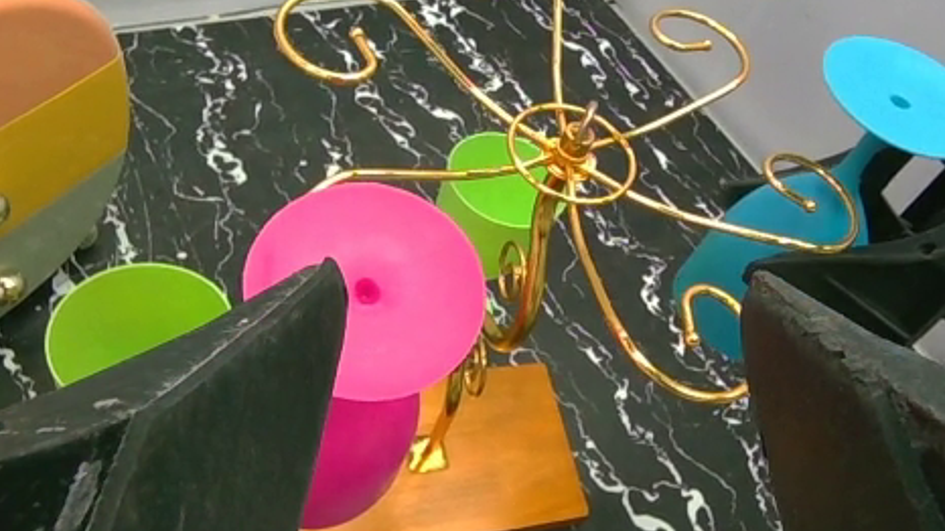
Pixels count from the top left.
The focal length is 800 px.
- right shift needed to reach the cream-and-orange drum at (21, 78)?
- no
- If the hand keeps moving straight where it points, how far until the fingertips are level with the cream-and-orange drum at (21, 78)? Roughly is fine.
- 0.22 meters
